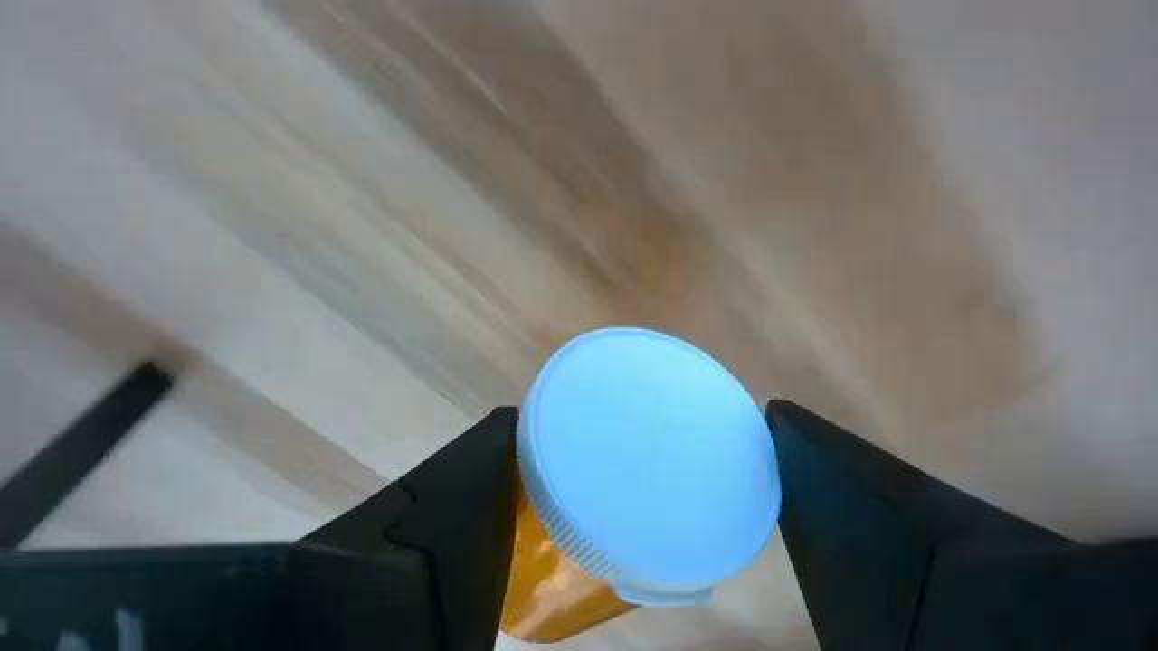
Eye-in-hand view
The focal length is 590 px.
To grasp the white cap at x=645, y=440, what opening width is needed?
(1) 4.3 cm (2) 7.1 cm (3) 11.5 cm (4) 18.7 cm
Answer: 1
